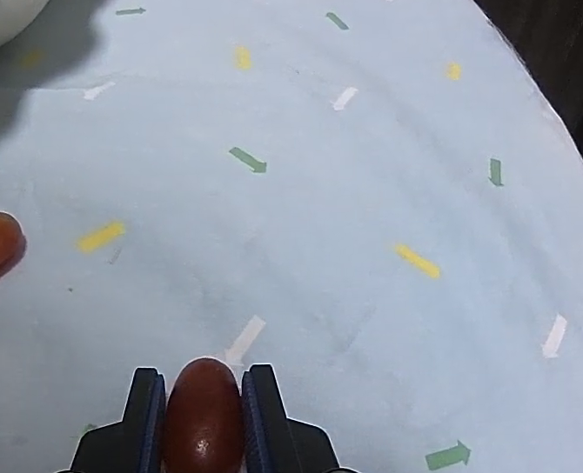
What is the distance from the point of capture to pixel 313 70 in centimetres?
22.1

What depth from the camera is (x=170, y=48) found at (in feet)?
0.73

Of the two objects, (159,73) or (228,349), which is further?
(159,73)

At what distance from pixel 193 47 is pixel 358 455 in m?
0.18

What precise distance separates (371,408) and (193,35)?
0.18 metres

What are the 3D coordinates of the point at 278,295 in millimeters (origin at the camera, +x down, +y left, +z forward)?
(17, 4, 152)

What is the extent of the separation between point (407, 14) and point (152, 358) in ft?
0.73

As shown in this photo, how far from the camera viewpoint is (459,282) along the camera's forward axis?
0.16 meters

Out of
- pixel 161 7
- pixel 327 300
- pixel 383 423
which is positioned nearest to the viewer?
pixel 383 423

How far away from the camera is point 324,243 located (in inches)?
6.51

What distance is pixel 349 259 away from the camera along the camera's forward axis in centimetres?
16.2

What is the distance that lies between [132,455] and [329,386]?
6.8 cm

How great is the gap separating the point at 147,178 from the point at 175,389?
0.08 meters

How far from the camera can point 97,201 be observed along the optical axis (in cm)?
16.4

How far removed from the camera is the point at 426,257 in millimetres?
166

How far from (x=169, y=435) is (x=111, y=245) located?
7.2 centimetres

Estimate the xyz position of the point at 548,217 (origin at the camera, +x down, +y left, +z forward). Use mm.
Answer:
(-7, -95, 181)

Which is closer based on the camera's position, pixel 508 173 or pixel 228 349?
pixel 228 349

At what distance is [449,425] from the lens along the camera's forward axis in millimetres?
133

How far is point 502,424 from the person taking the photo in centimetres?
13.4

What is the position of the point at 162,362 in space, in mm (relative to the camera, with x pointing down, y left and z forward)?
(33, 33, 135)

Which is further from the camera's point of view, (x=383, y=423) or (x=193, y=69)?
(x=193, y=69)

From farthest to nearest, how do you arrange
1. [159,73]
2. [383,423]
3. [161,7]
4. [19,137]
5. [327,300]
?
[161,7] → [159,73] → [19,137] → [327,300] → [383,423]
